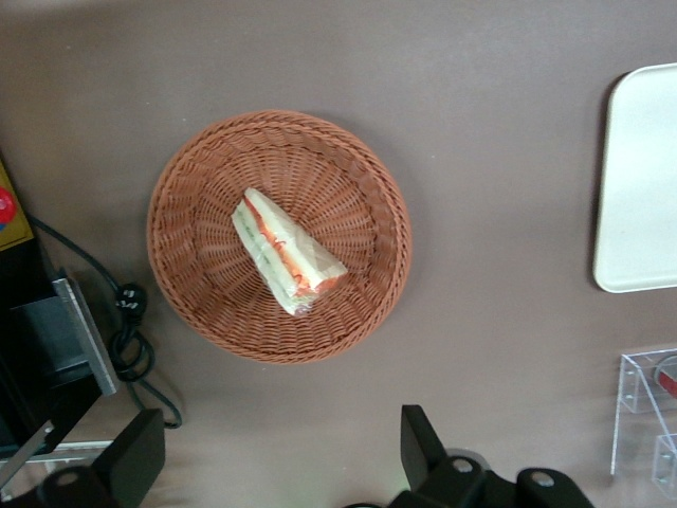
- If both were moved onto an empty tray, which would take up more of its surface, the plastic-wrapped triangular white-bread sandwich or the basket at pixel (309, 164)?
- The basket.
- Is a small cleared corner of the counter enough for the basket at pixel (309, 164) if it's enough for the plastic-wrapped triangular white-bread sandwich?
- No.
